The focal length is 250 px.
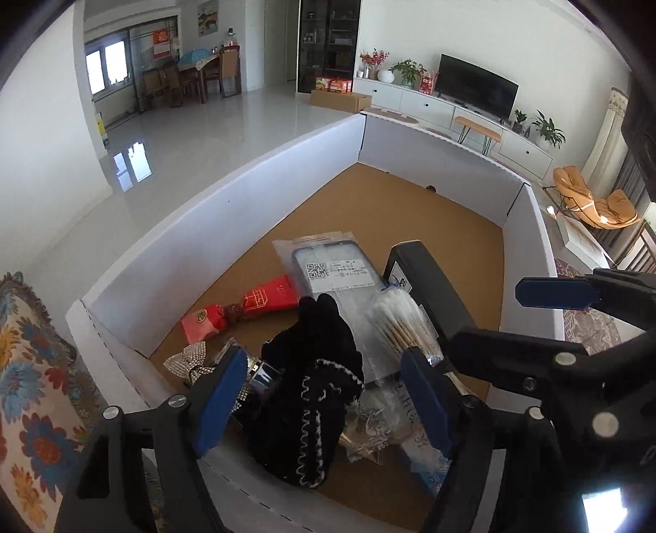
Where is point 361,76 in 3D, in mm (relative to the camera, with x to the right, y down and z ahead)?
(481, -2472, 2227)

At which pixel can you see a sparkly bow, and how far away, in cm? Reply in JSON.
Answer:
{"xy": [191, 363], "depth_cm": 15.5}

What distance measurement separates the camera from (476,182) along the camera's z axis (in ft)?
1.069

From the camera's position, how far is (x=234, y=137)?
180.1 centimetres

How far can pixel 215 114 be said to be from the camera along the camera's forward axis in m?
2.342

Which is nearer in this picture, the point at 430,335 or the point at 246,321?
the point at 430,335

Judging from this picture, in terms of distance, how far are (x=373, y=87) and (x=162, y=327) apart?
10.377ft

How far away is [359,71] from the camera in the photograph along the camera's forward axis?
2191 millimetres

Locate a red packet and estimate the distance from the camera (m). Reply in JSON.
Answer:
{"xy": [246, 308], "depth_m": 0.205}

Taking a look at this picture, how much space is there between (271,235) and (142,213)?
4.400 feet

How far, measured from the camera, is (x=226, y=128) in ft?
6.460

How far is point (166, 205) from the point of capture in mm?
1198

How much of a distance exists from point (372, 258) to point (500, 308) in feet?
0.559

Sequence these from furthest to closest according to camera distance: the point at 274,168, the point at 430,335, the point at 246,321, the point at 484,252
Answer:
the point at 484,252 > the point at 274,168 > the point at 246,321 > the point at 430,335

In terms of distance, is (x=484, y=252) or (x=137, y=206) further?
(x=137, y=206)

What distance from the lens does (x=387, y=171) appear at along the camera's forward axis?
0.405 metres

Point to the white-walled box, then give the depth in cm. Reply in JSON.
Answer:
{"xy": [213, 222], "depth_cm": 20.6}

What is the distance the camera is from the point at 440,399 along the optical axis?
0.071 m

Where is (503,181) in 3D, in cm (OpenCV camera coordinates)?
(28.5, -16.1, 29.3)

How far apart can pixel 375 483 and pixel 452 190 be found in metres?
0.416
